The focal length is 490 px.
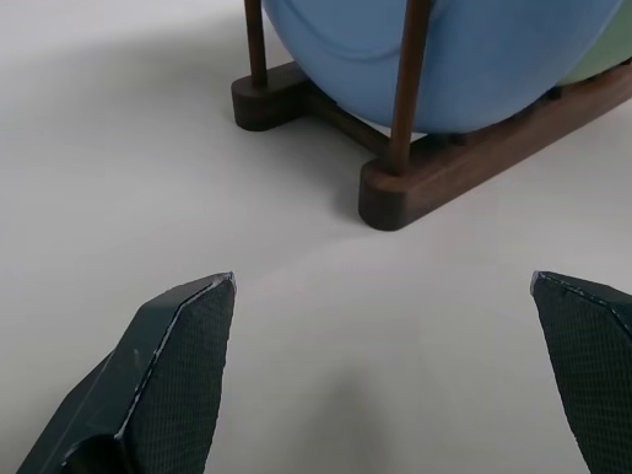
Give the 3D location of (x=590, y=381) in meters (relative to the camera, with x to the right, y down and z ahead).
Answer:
(0.046, 0.024, 0.077)

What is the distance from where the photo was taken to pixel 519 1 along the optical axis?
0.136 meters

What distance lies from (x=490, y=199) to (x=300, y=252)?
0.087 meters

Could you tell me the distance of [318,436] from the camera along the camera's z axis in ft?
0.396

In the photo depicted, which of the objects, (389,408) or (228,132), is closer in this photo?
(389,408)

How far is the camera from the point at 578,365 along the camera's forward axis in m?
0.082

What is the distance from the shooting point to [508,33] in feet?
0.474

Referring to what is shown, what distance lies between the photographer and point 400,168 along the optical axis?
7.33 inches

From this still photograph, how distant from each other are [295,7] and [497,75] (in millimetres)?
91

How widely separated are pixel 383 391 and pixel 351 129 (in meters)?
0.135

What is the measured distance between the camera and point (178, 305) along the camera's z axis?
78 millimetres

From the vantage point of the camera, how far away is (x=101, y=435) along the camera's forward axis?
5.7 cm

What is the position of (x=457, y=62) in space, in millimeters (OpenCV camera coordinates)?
(46, -57, 157)

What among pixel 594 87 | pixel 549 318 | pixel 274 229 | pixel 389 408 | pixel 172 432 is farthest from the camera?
pixel 594 87

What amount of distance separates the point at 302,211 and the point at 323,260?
0.096 ft

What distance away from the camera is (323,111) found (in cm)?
24.2

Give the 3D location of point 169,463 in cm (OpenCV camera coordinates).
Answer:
(-2.0, 3.2, 6.7)

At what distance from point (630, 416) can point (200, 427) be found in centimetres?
6.6

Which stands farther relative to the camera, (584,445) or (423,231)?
(423,231)

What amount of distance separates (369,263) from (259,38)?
12.8 cm

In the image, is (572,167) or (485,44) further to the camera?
(572,167)

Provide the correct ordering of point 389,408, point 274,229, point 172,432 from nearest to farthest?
1. point 172,432
2. point 389,408
3. point 274,229

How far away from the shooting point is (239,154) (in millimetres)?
226
